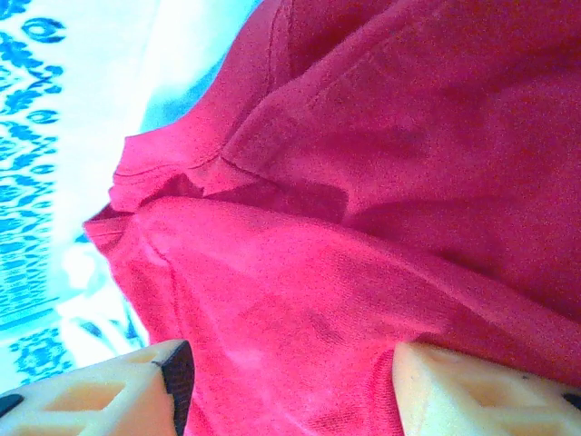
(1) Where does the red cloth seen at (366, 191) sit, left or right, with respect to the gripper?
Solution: right
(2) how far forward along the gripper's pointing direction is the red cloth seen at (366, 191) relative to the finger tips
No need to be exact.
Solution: approximately 0.02 metres
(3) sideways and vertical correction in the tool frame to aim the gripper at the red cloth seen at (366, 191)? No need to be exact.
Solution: 0.02 metres right, then 0.04 metres up
